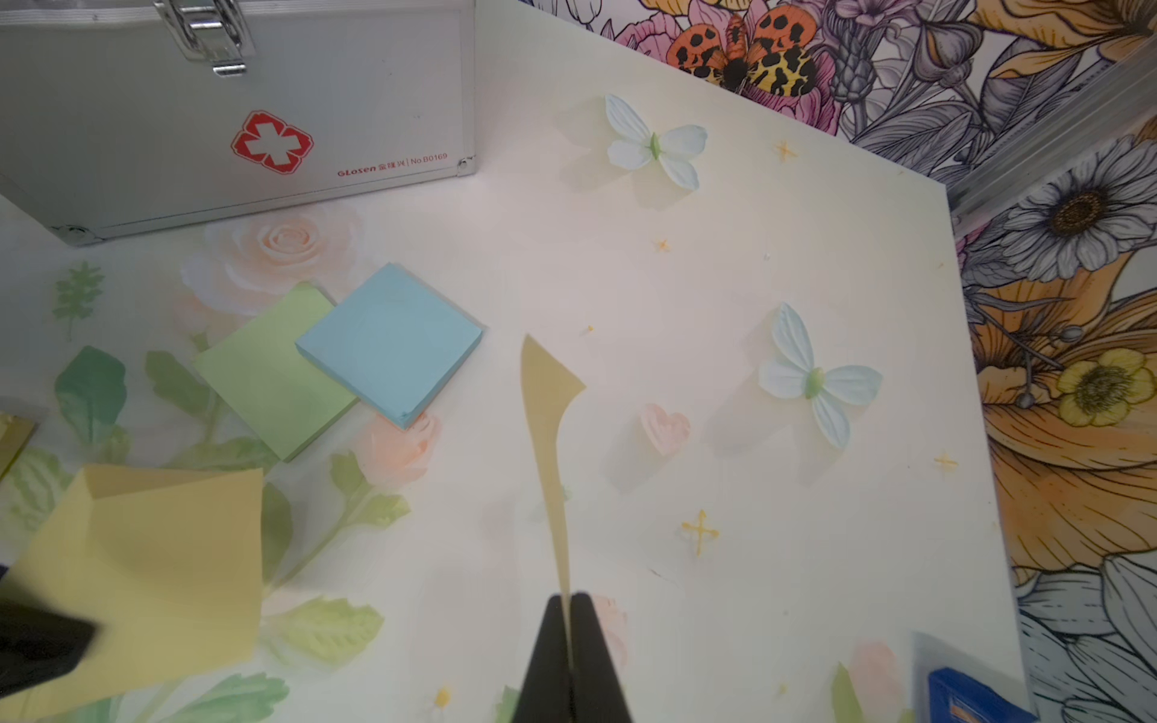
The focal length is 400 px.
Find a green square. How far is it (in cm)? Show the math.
Location: (283, 395)
Endpoints: (250, 321), (336, 419)
Apparent span = √((336 - 250)² + (419 - 321)²) = 130 px
Real span ≈ 7.9 cm
Depth = focal length × real span / apparent span = 400 × 7.9 / 130 = 24.3 cm
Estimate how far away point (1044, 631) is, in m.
0.340
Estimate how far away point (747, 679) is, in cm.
24.4
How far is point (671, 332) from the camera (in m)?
0.317
